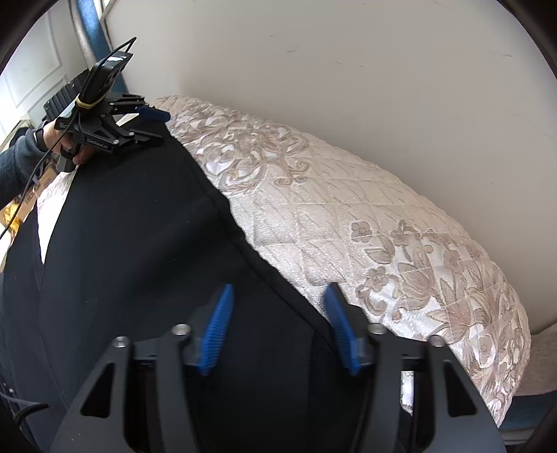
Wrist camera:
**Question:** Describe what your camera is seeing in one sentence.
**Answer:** A dark piece of fabric lies over a pale, floral-patterned quilted cover beside a plain light wall, with black gripper fingers with blue parts in the foreground and a hand holding another black gripper at the far left.

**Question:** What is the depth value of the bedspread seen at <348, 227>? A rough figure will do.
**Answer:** I'd say 15 cm.

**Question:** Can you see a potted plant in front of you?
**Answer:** No, there isn't one.

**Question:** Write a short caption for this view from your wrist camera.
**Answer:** Two grippers at work around dark cloth on a floral quilted cover.

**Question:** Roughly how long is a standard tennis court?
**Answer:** About 24 metres (78 feet).

